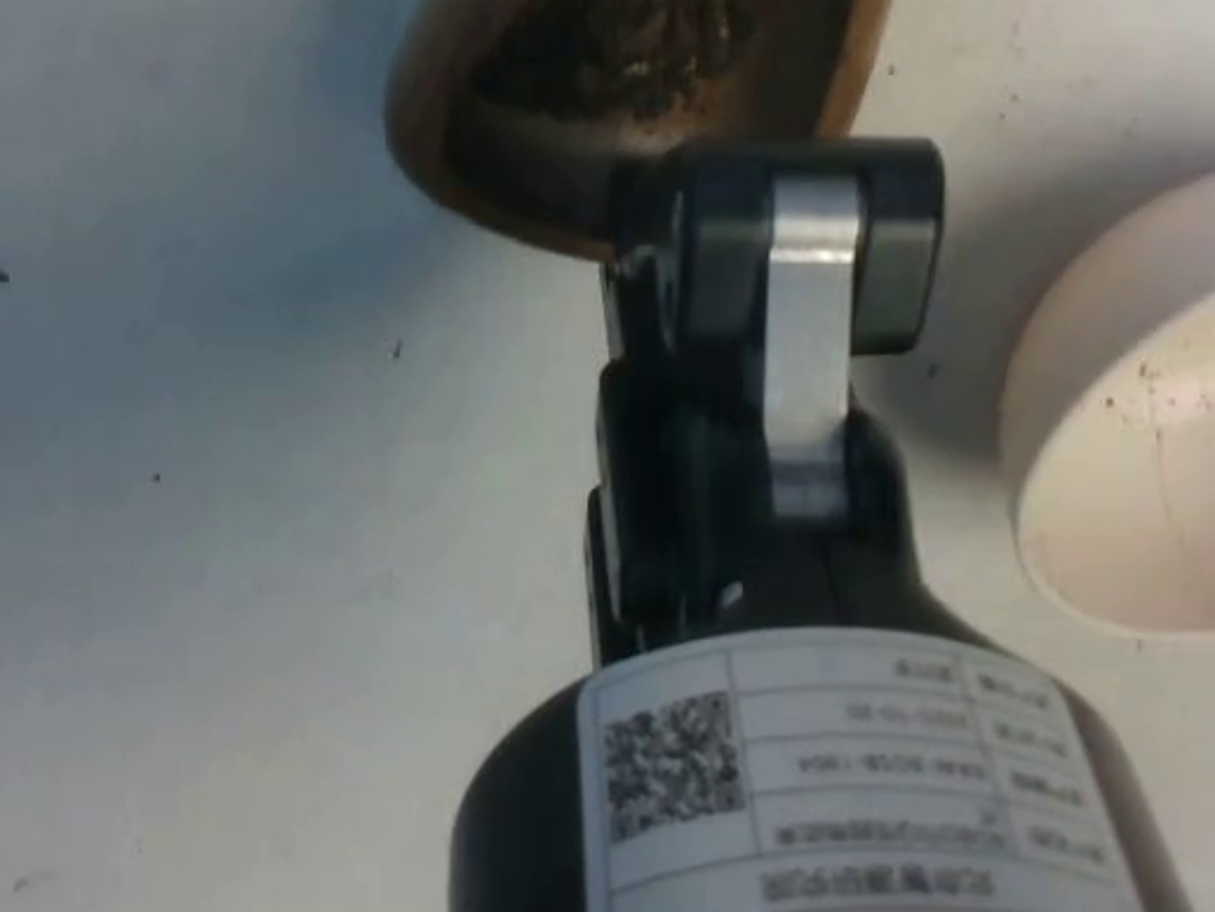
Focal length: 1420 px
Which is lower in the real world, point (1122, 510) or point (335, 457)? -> point (335, 457)
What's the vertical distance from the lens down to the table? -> approximately 24.6 centimeters
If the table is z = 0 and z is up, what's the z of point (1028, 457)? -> approximately 5.2 centimeters
